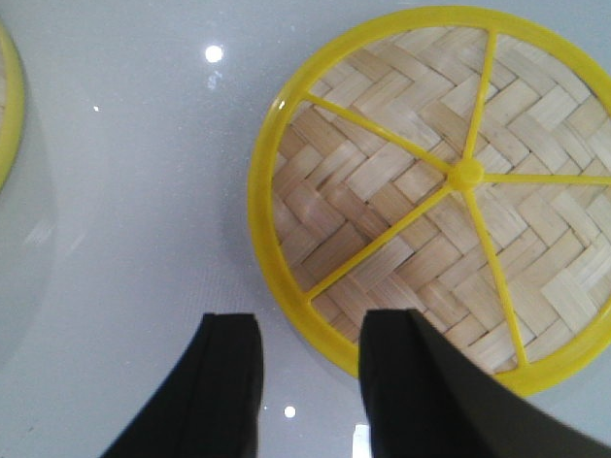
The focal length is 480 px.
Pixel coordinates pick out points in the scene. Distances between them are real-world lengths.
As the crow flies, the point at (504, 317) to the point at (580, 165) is 8.9 cm.
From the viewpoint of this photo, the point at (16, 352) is 27.1 cm away.
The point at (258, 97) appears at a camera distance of 29.2 cm.
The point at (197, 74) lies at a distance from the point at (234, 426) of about 26.0 cm.
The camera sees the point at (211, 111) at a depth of 29.2 cm.
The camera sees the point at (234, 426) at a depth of 7.7 cm.
